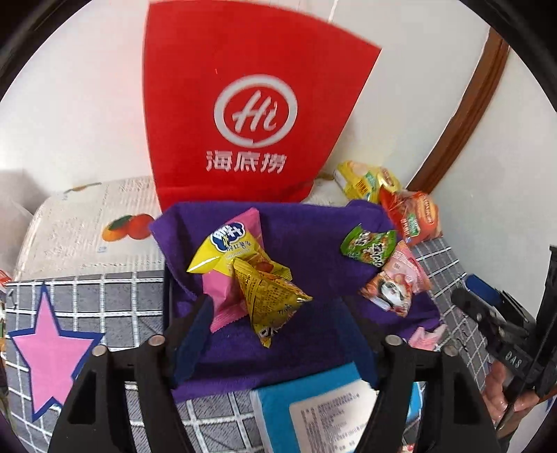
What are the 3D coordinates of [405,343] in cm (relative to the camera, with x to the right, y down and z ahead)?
(5.3, 4.1, 6.8)

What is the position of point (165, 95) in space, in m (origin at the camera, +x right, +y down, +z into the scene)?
(-0.100, -0.135, 0.143)

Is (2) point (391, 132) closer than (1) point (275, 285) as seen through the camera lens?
No

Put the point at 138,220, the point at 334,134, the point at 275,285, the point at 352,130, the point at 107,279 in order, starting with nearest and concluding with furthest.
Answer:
1. the point at 275,285
2. the point at 107,279
3. the point at 334,134
4. the point at 138,220
5. the point at 352,130

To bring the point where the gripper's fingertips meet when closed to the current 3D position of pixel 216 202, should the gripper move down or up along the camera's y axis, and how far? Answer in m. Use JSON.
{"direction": "up", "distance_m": 0.084}

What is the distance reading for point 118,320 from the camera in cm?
17.1

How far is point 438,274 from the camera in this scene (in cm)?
33.3

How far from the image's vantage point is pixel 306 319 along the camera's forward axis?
0.746 ft

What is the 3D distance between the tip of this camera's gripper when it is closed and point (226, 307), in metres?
0.081

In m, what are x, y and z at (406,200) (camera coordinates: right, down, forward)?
(0.238, -0.076, 0.333)

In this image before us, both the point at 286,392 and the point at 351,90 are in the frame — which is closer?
the point at 286,392

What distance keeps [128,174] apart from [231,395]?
1.201 feet

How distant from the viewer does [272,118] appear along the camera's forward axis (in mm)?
197

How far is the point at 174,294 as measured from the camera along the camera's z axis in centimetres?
19.1

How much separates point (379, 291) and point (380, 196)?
19.6 centimetres

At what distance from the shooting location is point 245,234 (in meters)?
0.196

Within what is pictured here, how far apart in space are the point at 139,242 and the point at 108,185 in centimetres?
15.6

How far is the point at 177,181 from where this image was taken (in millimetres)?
237

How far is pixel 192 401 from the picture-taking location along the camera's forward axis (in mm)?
148

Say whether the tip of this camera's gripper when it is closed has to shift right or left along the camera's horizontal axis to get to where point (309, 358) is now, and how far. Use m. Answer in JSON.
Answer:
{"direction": "right", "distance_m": 0.036}

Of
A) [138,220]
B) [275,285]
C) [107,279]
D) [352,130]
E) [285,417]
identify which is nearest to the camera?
[285,417]

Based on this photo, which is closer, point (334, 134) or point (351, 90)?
point (351, 90)

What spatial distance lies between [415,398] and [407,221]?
0.949ft

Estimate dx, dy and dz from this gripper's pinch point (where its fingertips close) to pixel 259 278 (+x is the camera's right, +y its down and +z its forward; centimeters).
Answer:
(-1.3, -0.5, 4.3)

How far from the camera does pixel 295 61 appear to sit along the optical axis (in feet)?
0.475

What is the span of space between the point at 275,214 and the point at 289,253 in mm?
54

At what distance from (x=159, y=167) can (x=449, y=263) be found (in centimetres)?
56.9
